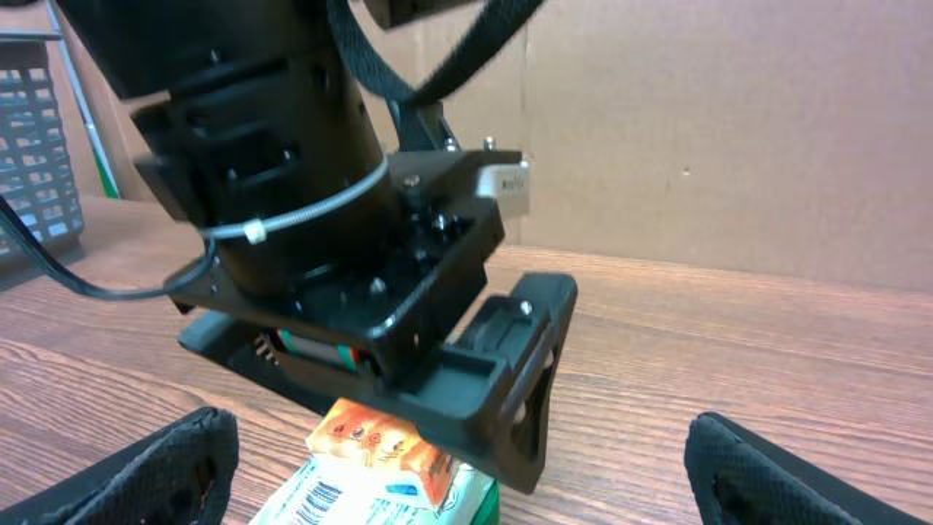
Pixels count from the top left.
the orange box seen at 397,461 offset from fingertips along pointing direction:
26 mm
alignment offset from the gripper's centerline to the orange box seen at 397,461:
18 mm left, then 37 mm down
